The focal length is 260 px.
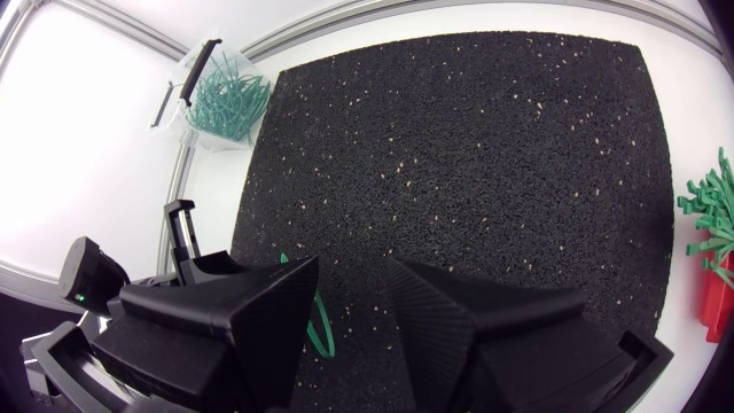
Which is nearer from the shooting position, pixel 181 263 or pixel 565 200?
pixel 181 263

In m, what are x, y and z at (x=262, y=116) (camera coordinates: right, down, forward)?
(-0.175, -0.143, 0.448)

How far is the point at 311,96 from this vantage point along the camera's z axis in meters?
0.38

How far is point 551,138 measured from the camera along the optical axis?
0.639 ft

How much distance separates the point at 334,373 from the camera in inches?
10.10

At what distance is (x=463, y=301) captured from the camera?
63 mm

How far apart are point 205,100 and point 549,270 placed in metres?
0.53

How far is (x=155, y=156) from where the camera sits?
0.57m

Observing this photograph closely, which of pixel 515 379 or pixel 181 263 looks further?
pixel 181 263

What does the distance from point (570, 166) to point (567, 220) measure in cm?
5.0

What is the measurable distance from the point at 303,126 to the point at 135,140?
537mm

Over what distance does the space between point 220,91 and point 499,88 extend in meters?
0.43

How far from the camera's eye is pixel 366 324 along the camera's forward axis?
0.830ft

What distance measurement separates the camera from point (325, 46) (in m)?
0.42

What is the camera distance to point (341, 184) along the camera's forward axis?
312 mm

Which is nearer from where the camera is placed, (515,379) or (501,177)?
(515,379)

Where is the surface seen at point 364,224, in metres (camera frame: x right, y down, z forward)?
(0.009, 0.034, 0.283)

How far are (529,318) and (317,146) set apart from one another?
329 millimetres

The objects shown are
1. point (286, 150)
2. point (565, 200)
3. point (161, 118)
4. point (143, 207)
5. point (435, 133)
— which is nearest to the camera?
point (565, 200)

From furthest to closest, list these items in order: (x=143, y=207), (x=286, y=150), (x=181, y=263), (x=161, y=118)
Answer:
(x=143, y=207)
(x=161, y=118)
(x=286, y=150)
(x=181, y=263)

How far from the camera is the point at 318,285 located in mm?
296

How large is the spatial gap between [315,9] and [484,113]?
1.282 ft

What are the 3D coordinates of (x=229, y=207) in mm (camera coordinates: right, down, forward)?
(-240, 26, 454)
